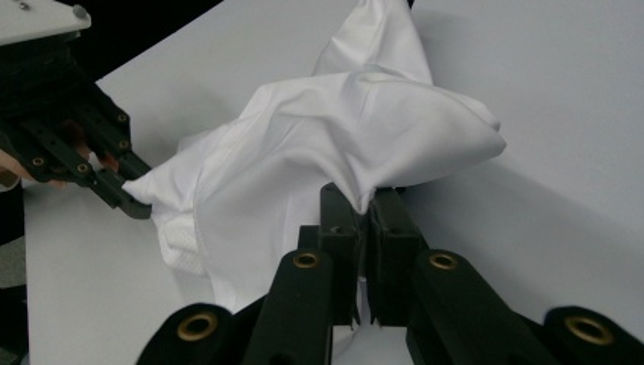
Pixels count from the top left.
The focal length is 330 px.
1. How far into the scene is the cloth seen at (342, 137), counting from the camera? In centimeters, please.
11.4
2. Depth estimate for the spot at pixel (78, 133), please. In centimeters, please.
23.5
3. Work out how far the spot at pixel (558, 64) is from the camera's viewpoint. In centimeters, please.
22.3
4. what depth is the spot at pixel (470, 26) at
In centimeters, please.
27.8
